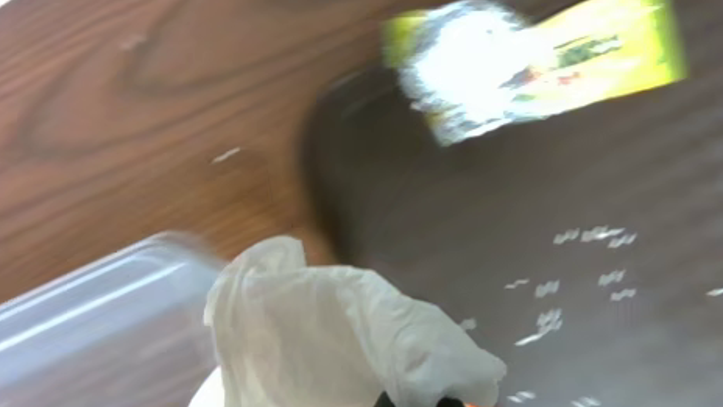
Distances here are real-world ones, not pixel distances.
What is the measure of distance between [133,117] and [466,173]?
21.5 cm

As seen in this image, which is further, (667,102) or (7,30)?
(7,30)

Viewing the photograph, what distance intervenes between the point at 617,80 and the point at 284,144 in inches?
7.50

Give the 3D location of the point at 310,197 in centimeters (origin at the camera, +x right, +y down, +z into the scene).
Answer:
(-2.8, -0.3, 29.9)

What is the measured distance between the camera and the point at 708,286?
235mm

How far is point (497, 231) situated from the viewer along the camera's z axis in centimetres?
26.7

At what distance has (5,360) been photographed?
0.920ft

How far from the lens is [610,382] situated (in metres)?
0.241

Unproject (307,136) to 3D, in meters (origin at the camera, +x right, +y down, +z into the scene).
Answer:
(-0.030, -0.039, 0.305)

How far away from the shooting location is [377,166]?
11.46 inches

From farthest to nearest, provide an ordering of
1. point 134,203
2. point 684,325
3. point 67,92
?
point 67,92, point 134,203, point 684,325

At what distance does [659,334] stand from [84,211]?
0.346 meters

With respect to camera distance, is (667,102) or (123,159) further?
(123,159)

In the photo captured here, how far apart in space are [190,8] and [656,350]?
34.1 cm

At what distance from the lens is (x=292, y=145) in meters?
0.308

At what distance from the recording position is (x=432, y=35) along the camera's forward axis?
0.820 feet

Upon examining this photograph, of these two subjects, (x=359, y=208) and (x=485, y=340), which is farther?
(x=359, y=208)

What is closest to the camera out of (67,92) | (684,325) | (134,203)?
(684,325)

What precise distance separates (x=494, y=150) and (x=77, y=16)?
11.43 inches

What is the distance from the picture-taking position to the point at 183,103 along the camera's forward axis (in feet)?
1.095

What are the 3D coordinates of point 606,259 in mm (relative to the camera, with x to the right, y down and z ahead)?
(128, 29, 250)

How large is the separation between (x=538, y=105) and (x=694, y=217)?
0.100 m

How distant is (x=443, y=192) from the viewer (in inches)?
10.97
